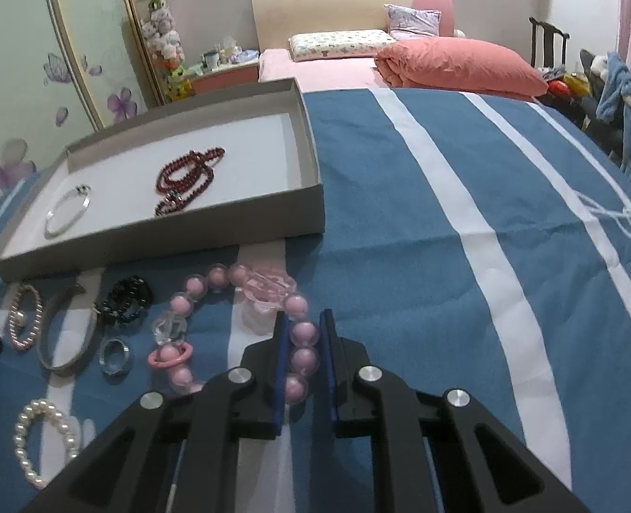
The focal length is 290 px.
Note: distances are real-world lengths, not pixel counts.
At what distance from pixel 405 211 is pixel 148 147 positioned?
10.84 inches

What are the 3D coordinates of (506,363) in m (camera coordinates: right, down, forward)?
(0.090, 0.051, 0.107)

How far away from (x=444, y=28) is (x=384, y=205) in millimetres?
2274

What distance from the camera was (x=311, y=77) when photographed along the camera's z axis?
1.171 m

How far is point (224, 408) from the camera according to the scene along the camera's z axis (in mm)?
64

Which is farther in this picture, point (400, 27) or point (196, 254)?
point (400, 27)

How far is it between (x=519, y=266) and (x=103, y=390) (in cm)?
24.2

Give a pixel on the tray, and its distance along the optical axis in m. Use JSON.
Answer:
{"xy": [155, 244], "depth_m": 0.150}

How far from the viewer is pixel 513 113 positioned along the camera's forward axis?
0.274m

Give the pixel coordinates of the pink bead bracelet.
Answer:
(301,338)

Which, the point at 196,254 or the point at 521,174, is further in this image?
the point at 521,174

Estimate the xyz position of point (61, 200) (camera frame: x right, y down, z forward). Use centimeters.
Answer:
(-28.6, -6.1, 22.5)

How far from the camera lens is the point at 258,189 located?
194 millimetres

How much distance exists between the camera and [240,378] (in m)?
0.076

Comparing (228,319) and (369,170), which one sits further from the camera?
(369,170)

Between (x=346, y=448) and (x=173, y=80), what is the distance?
216.2 cm

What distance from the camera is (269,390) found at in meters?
0.076

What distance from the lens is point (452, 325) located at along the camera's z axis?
0.405 ft

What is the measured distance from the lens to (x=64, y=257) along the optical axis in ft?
0.475
